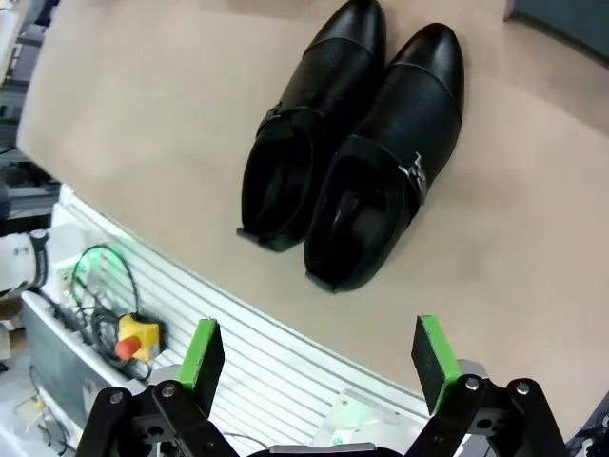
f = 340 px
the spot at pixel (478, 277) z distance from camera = 31 cm
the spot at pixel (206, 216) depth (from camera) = 41 cm
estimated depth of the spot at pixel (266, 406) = 58 cm
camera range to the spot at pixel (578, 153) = 26 cm
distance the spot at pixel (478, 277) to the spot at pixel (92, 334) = 82 cm
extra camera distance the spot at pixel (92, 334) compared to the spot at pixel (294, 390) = 15 cm
